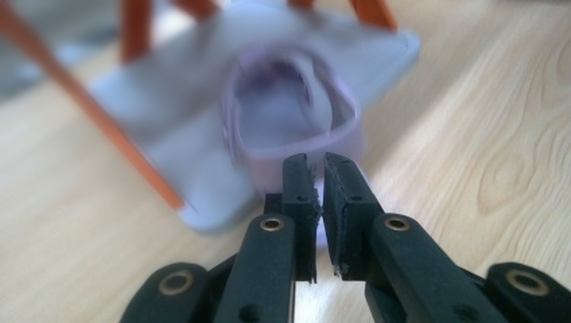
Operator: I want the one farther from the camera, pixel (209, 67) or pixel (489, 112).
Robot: pixel (209, 67)
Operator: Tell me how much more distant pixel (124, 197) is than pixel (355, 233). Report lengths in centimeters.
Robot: 14.5 cm
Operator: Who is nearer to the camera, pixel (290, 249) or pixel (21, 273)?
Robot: pixel (290, 249)
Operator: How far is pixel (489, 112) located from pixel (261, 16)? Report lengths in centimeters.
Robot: 25.6 cm
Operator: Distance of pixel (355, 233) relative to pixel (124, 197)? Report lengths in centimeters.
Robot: 20.1 cm
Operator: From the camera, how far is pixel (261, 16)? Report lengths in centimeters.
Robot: 33.9 cm
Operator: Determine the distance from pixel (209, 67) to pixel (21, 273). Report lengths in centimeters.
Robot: 22.2 cm
